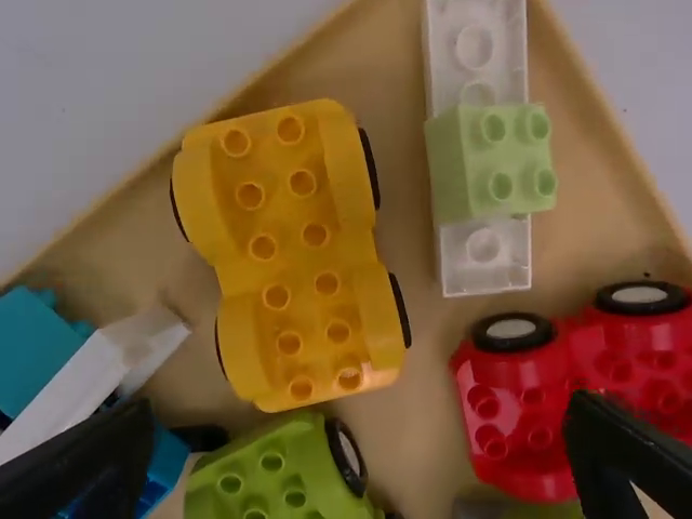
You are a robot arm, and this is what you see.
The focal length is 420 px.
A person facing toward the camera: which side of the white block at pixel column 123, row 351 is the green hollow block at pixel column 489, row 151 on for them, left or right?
left
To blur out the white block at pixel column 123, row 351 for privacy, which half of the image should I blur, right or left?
left
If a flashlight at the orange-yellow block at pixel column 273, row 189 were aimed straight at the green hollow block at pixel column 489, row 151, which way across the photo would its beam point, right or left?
right
